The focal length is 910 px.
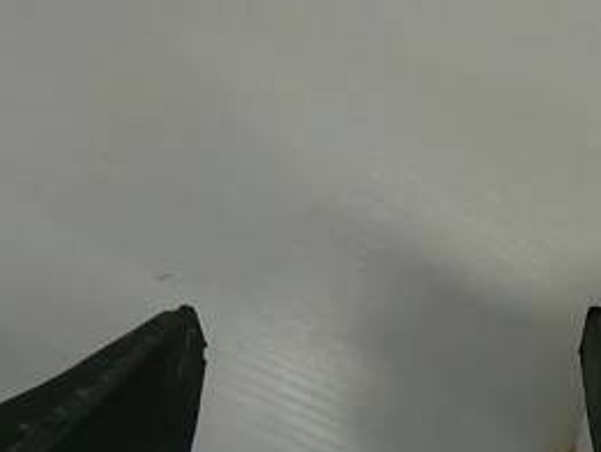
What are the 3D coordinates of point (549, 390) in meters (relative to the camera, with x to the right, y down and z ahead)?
(0.104, 0.069, 0.369)

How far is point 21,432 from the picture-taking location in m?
0.10

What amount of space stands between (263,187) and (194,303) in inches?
2.02

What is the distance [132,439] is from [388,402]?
0.24m

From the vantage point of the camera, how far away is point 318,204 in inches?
14.16

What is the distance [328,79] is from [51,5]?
0.11m

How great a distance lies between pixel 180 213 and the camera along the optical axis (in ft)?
1.14

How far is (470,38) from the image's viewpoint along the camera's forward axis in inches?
15.14

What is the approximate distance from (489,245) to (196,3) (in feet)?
0.50

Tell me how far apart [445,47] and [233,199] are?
0.370ft

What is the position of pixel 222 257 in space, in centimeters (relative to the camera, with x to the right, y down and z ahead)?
(-2.9, 1.2, 34.9)

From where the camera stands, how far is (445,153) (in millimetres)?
374

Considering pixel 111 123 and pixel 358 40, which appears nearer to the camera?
pixel 111 123

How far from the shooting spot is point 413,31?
379mm

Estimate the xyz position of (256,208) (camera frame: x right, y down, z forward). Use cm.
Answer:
(-1.6, -0.7, 35.4)

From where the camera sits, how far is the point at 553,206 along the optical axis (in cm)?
38.1

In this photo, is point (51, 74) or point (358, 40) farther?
point (358, 40)

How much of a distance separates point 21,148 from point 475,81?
0.18 m

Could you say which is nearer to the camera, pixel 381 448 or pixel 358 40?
pixel 381 448

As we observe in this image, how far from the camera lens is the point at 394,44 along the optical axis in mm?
376

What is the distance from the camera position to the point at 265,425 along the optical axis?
34.3cm
